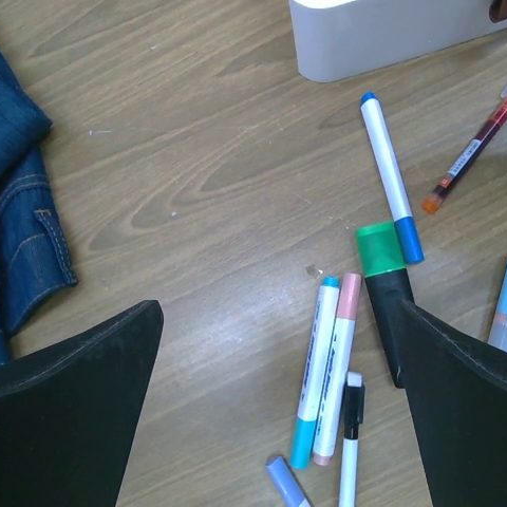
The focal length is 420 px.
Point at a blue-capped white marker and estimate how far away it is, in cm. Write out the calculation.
Pixel: (371, 110)
Edges: (367, 93), (415, 262)
Apparent span = √((415 − 367)² + (262 − 93)²) = 176 px
True span ≈ 12.3 cm
Distance from the camera = focal length × true span / apparent span = 420 × 12.3 / 176 = 29.4 cm
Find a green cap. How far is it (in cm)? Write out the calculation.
Pixel: (378, 243)
Edges: (373, 224), (385, 272)
Apparent span = √((385 − 373)² + (272 − 224)²) = 49 px
True span ≈ 3.2 cm
Distance from the camera = focal length × true span / apparent span = 420 × 3.2 / 49 = 27.4 cm
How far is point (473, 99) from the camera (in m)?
0.290
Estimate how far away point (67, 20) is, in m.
0.330
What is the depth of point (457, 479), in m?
0.094
